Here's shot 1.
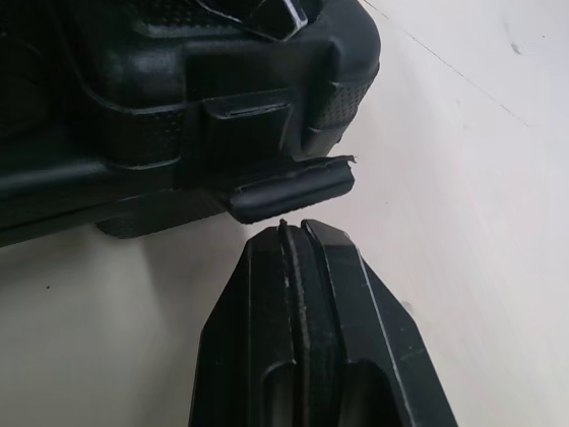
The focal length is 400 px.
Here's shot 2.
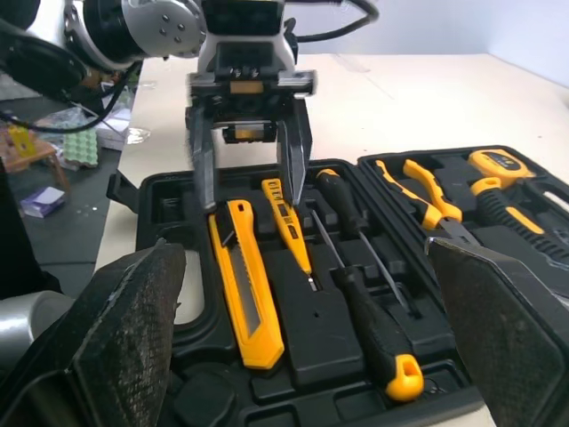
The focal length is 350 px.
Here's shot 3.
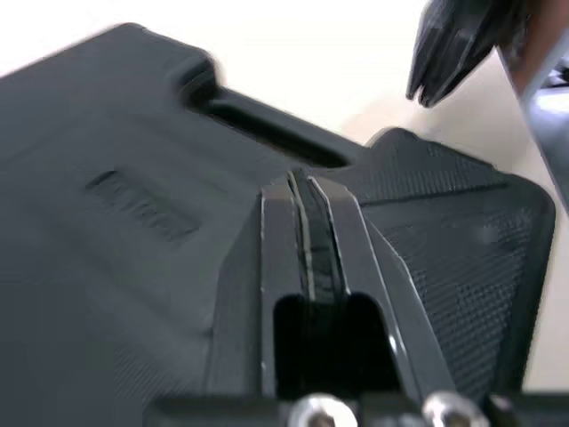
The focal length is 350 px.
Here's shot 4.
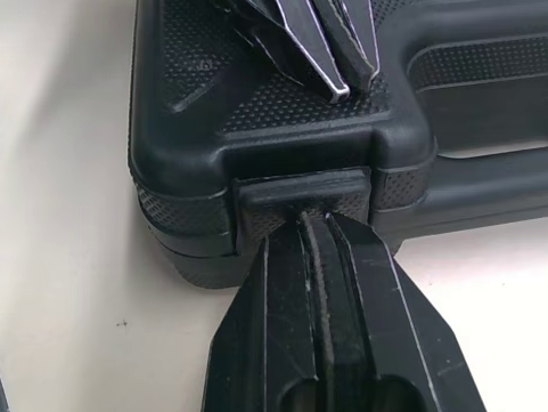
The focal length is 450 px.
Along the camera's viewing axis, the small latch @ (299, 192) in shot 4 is 0.095 metres out.
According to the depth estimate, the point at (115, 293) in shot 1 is 0.092 metres from the camera.
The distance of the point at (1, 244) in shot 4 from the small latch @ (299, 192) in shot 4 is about 0.111 metres.
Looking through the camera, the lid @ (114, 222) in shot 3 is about 0.128 metres away.
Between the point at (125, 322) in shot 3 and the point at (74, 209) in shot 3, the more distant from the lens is the point at (74, 209) in shot 3.
